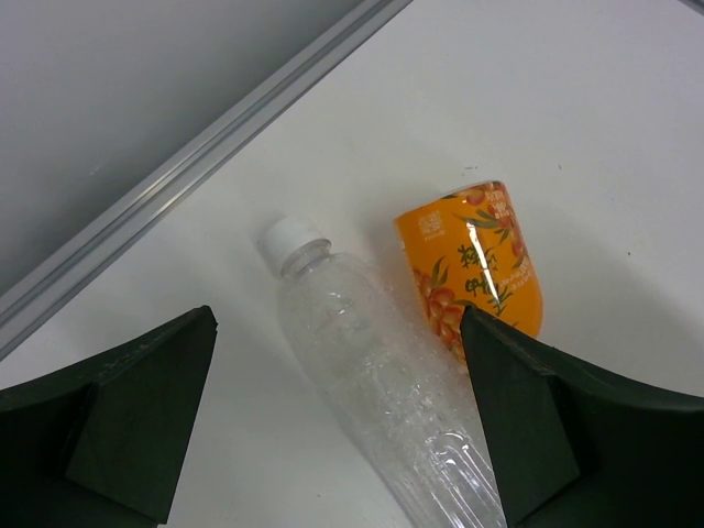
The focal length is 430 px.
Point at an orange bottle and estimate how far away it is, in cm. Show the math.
Position in the image: (475, 270)
Opposite edges: (418, 290), (527, 253)
Span in pixels = √((527 − 418)² + (290 − 253)²) = 115 px
Physical span ≈ 5.7 cm
Depth = focal length × physical span ÷ span in pixels = 430 × 5.7 ÷ 115 = 21.3 cm
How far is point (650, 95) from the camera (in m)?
0.32
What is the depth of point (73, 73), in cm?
28.6
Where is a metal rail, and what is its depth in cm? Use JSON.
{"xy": [186, 176], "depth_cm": 30.0}
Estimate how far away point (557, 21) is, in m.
0.34
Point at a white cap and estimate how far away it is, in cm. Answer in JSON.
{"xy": [292, 241], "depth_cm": 23.0}
